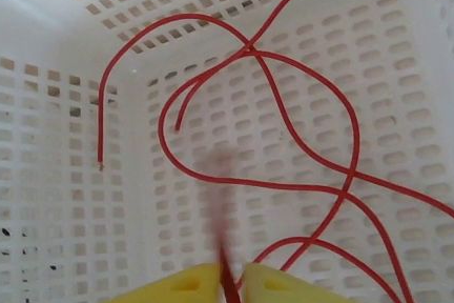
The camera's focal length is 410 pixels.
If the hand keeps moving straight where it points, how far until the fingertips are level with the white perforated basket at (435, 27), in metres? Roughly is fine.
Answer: ~0.14 metres
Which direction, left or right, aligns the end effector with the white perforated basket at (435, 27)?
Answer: right
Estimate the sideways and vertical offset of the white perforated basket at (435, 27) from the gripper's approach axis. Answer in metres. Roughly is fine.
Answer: 0.10 metres right and 0.03 metres up
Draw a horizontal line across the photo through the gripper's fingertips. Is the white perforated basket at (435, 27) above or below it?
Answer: above
